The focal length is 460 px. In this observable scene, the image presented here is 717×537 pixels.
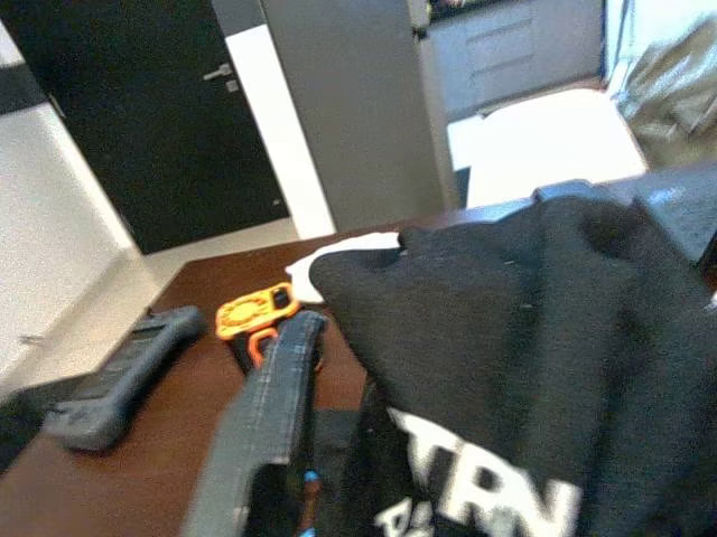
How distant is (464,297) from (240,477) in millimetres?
49

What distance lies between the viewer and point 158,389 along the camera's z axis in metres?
0.53

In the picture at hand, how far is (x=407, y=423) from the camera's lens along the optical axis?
0.09 meters

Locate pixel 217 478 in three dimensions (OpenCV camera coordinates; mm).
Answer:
(-21, 31, 66)

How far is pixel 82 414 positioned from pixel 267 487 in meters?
0.52

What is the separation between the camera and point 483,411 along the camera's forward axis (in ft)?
0.27

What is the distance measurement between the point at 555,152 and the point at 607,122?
113 millimetres

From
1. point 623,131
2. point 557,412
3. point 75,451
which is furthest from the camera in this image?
point 623,131

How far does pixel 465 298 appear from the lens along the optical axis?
0.283 feet

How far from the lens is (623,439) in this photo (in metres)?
0.07

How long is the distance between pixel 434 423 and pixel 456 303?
2.2 cm

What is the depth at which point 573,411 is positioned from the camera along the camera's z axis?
0.250ft

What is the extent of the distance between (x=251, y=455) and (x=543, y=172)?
3.174 feet

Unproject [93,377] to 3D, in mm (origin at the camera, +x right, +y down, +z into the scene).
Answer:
(-314, 129, 535)

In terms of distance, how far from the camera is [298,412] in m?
0.07

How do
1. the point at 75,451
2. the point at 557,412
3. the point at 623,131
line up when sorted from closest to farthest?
the point at 557,412 → the point at 75,451 → the point at 623,131

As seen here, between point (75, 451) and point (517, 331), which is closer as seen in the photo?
point (517, 331)

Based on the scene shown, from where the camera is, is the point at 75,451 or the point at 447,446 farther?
the point at 75,451

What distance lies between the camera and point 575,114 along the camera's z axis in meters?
0.92

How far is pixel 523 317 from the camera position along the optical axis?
0.283 ft

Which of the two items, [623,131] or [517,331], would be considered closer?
[517,331]

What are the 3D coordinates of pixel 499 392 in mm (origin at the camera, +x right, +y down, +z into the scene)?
(24, 22, 81)

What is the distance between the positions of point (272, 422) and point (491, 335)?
4.1 centimetres
